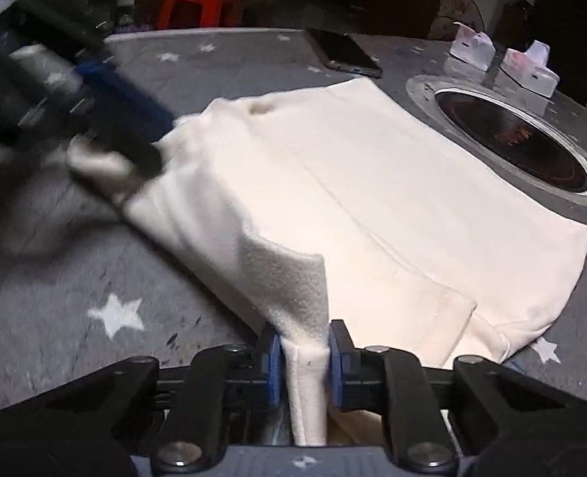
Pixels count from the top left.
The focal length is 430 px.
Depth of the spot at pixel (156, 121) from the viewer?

8.0 in

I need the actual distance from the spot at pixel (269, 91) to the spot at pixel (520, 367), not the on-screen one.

12.4 in

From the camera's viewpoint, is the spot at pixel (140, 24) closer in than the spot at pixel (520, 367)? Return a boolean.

false

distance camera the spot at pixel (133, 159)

7.1 in

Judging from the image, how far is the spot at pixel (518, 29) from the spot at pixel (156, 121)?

184.0 in

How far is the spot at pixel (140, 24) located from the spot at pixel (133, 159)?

73.6 in

